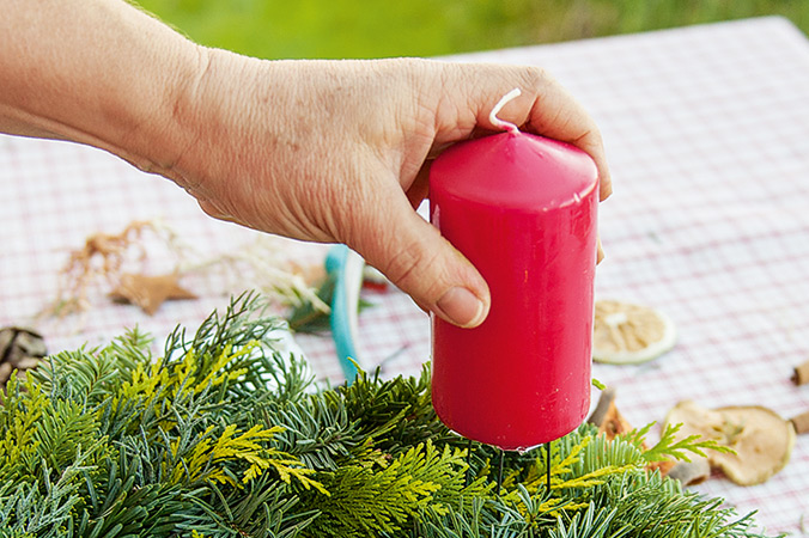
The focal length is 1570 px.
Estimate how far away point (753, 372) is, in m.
0.803
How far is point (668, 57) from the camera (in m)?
1.081
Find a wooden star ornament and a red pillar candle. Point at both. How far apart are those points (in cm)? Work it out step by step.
Wooden star ornament: pixel (150, 291), depth ≈ 85.7 cm
Red pillar candle: pixel (525, 283), depth ≈ 54.6 cm
Offset in the image plane ≈ 18.1 cm
Depth offset = 85.7 − 54.6 = 31.1 cm
Distance = √(offset in the image plane² + depth offset²) = √(18.1² + 31.1²) = 36.0 cm
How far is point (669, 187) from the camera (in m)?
0.949
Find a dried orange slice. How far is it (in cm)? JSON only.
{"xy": [630, 332], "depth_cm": 82.2}
